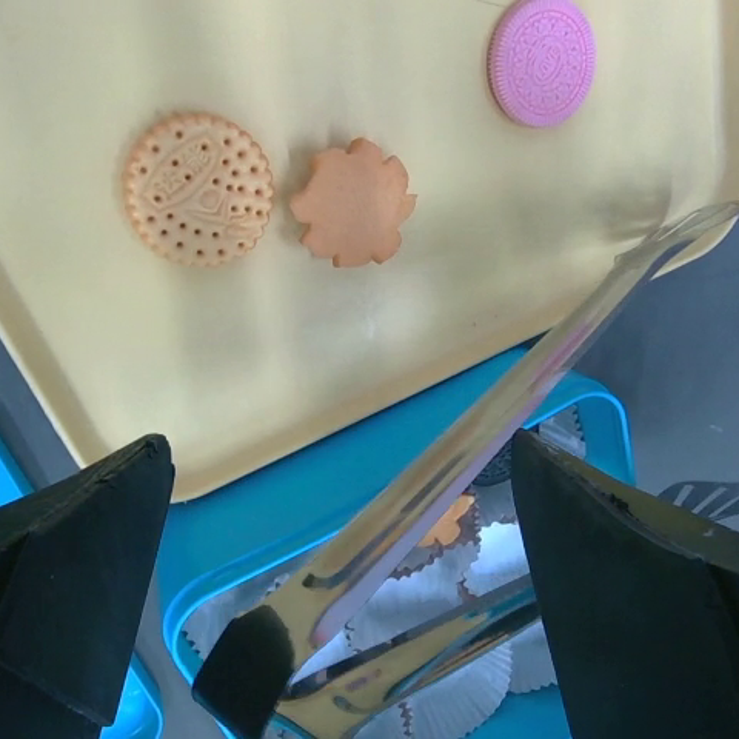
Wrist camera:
If objects were handed over in order from the top of the image to the bottom, which of the pink cookie seen at (544, 46) or the round dotted orange cookie seen at (197, 176) would be handed over last?
The round dotted orange cookie.
Coming at the pink cookie seen at (544, 46) from the side opposite the gripper: is that from the left or right in the image?
Right.
Which sideways nudge to the round dotted orange cookie seen at (197, 176) is the risky one with the flower-shaped orange cookie seen at (354, 200) nearby, left or right from the camera's view?
Right.
Would tapping the pink cookie seen at (544, 46) from the right move it closer to the middle of the image?
Yes.
From the camera's view, does putting your hand on the left side of the round dotted orange cookie seen at (197, 176) and pushing move the round dotted orange cookie seen at (197, 176) toward the flower-shaped orange cookie seen at (354, 200)?
Yes.
